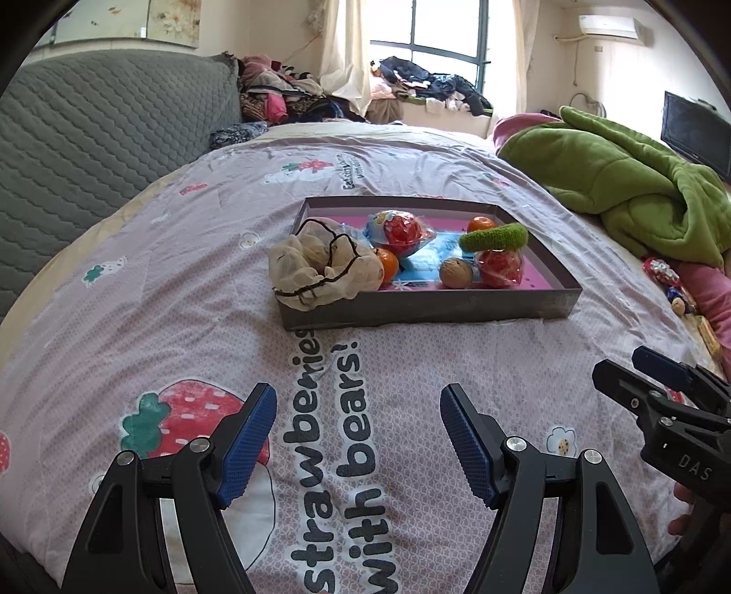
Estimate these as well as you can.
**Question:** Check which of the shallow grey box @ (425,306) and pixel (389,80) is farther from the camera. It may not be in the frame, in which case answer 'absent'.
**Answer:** pixel (389,80)

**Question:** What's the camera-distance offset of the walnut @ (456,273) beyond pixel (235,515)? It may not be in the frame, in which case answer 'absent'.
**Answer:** 15.0 cm

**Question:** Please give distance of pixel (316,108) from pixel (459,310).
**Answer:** 219.5 cm

